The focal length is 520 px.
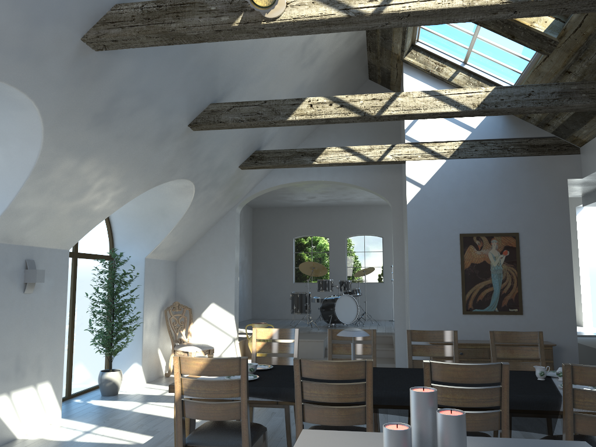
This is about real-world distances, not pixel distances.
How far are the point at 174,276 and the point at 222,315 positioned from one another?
1.03m

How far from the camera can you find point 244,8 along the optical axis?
334cm

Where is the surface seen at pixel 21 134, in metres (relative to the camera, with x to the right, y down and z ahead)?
(-2.14, -0.69, 4.00)

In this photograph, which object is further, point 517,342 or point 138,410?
point 138,410

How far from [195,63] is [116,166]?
4.27ft

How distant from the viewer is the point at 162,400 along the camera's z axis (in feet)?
21.1

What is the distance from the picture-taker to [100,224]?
290 inches

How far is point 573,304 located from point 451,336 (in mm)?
2633

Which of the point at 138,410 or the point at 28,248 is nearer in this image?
the point at 28,248

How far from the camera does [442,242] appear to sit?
6.81 metres

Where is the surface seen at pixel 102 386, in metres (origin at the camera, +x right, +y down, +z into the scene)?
(-2.50, 2.09, 6.62)

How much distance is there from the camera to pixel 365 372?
2.98 m

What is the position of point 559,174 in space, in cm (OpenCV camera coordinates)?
(338, -64, 668)

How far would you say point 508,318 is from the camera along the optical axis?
658 cm

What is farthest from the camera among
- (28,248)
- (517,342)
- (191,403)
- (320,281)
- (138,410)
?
(320,281)

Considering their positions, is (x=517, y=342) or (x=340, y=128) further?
(x=340, y=128)

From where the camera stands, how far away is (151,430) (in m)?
5.10

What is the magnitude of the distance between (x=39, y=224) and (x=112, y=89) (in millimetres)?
1638

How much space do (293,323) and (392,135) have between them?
15.6 ft

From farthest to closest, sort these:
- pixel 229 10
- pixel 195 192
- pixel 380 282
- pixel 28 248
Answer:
pixel 380 282
pixel 195 192
pixel 28 248
pixel 229 10

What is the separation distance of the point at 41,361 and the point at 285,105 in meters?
3.59

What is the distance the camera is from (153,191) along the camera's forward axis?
276 inches

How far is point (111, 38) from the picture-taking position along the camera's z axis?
3.50 m
